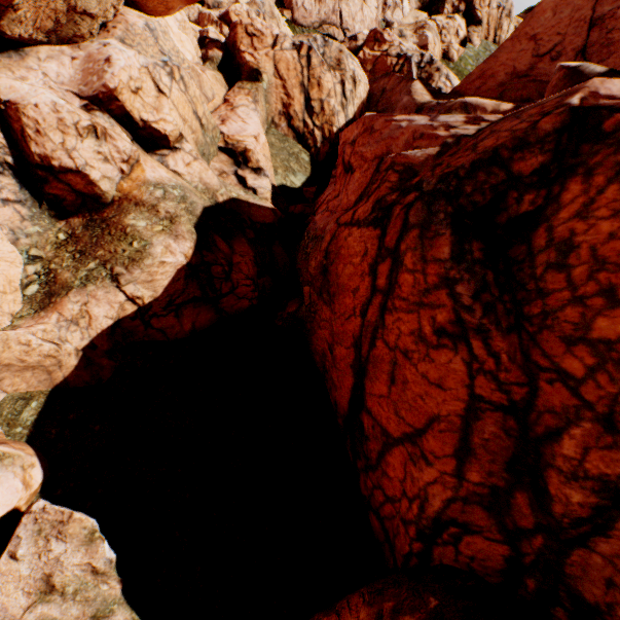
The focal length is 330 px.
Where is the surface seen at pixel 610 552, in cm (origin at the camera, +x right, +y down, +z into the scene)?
(584, 471, 636)

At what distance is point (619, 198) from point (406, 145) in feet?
22.6

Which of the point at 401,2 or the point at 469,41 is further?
the point at 469,41

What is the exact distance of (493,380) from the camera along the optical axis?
6.82m

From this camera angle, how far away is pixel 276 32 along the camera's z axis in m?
25.8

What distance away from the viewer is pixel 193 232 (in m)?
13.9

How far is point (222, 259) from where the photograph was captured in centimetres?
1470

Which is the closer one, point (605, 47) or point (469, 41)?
point (605, 47)

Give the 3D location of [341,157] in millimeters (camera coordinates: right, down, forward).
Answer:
(1441, -6803, 14608)

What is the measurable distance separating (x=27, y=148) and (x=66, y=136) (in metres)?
1.40

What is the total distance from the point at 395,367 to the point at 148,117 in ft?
47.0

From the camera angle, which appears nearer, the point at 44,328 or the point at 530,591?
the point at 530,591

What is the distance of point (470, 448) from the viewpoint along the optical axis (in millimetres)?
7379

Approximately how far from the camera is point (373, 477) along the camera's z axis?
386 inches

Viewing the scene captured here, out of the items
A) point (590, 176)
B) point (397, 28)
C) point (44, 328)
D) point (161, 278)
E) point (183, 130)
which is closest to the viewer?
point (590, 176)

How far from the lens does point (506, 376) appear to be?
659 centimetres

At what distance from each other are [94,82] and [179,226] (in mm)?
6072

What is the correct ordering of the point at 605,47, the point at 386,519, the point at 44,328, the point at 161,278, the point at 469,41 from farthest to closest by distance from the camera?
the point at 469,41 > the point at 605,47 > the point at 161,278 > the point at 44,328 > the point at 386,519

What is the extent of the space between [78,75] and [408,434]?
58.0ft

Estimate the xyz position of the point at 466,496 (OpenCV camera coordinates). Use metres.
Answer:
(3.59, 4.27, 7.54)

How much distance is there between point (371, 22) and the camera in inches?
1532

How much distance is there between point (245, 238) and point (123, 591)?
13131mm

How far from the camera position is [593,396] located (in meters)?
5.61
